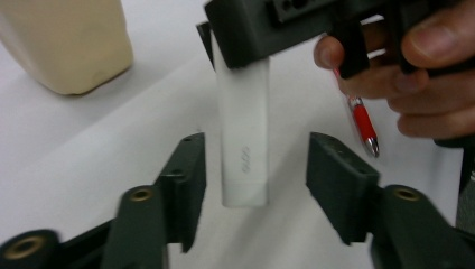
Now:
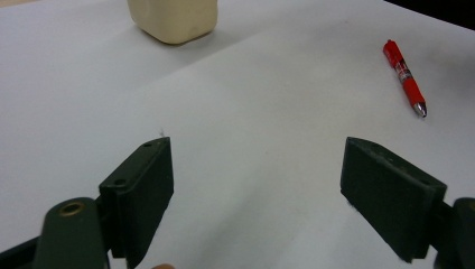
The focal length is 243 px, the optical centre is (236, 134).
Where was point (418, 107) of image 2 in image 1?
[370, 143]
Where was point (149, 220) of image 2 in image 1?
on the gripper
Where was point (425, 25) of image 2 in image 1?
hidden
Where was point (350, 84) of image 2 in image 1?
[294, 121]
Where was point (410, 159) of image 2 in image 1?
hidden
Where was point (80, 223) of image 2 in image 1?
on the gripper
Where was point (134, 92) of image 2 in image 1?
[14, 179]
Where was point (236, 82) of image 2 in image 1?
[155, 140]
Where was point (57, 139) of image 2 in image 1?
out of view
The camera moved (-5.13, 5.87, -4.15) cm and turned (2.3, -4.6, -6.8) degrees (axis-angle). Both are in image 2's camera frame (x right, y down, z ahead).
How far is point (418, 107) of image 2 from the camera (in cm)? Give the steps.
In image 1: (370, 143)
Lens distortion: small
Without the rotation = (370, 143) rotated by (-2.3, 4.6, 6.8) degrees = (394, 171)
Disparity in y = 171 - 107 = 64 px
Pixels from centre = 171 - 134 = 37 px
Depth = (focal length · move down - pixels from centre · move ahead) / disparity = (243 · 5.87 - 37 · (-4.15)) / 64 = (1426.41 - (-153.55)) / 64 = 1579.96 / 64 = 24.7 cm
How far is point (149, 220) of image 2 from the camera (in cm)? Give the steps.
In image 1: it moves with the camera, so can't triangulate
Estimated depth ≈ 7.5 cm
